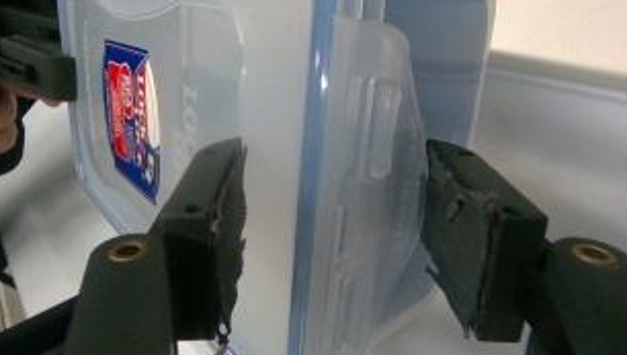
Input: Guess how far the spot at x=367, y=7 is from the lens. (in mm)
Output: 75 millimeters
Input: depth from camera for the spot at x=548, y=310
(in mm)
Output: 67 millimeters
Input: The spot at x=158, y=3 is less than 100 millimeters from camera, true? (Y/N)
Output: N
Input: Report the depth value at the spot at x=447, y=349. (in mm)
Output: 168 millimeters
Input: How far would I have to move to get from the spot at x=191, y=33 to the spot at x=158, y=3 in a straight line? (in mm)
Output: 29 millimeters
Input: What's the camera's distance to the spot at x=68, y=23? (in mm)
Output: 202 millimeters
Input: What's the camera depth reading for the spot at x=191, y=33? (in mm)
Output: 114 millimeters
Input: Give the 3D distance separating the spot at x=68, y=23 and the spot at x=367, y=7. (in mm)
Output: 184 millimeters
